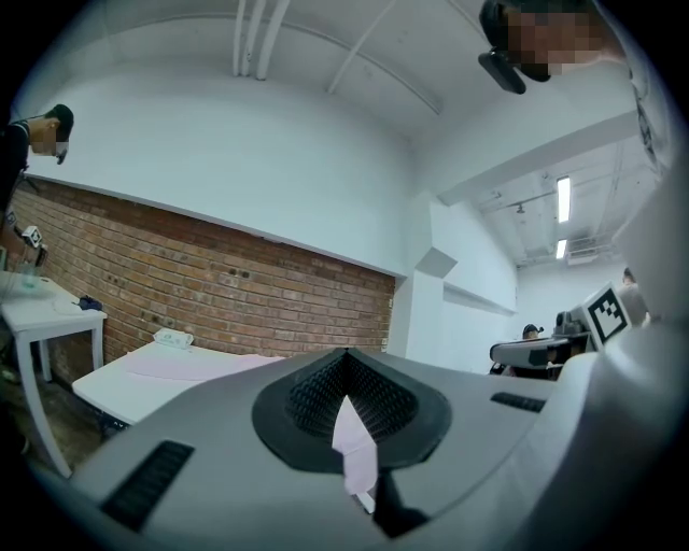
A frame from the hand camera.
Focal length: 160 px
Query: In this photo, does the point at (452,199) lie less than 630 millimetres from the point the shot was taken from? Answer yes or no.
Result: no
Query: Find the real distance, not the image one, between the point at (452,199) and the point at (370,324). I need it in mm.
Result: ~1273 millimetres
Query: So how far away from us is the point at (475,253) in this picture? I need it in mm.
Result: ~1924 millimetres
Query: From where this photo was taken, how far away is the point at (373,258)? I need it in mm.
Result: ~1061 millimetres
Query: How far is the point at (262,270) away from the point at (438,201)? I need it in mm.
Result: ~1449 millimetres
